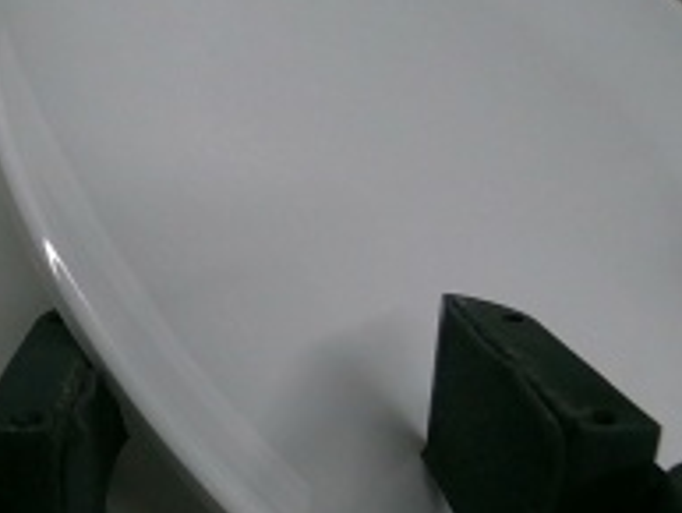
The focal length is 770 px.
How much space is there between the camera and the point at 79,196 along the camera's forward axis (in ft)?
0.299

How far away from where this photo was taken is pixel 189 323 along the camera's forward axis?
92 mm

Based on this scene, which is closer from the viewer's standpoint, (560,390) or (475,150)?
(560,390)

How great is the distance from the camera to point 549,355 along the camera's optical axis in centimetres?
8.3

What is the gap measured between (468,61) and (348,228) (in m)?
0.074

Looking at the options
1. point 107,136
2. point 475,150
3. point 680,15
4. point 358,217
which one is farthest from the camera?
point 680,15

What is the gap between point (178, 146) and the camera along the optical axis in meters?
0.107

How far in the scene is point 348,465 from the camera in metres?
0.092

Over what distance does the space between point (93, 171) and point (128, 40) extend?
0.026 meters

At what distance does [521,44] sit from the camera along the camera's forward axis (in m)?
0.195

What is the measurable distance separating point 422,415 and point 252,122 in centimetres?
5.3

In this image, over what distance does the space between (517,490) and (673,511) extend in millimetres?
14

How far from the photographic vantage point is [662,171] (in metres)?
0.198

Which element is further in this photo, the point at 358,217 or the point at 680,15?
the point at 680,15

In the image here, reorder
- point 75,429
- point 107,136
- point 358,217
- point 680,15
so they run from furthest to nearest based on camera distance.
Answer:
point 680,15, point 358,217, point 107,136, point 75,429

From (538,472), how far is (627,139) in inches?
5.58

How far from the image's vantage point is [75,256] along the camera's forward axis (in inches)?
3.25

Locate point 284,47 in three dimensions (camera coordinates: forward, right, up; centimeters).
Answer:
(14.2, -1.1, 3.7)

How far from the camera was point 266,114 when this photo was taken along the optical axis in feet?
0.417

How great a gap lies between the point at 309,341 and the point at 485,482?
29 mm

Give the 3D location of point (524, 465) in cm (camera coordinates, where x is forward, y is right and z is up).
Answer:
(7.6, 1.7, -2.0)

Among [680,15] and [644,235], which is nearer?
[644,235]

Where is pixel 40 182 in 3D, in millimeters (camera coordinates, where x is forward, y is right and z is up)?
(84, -34, 9)
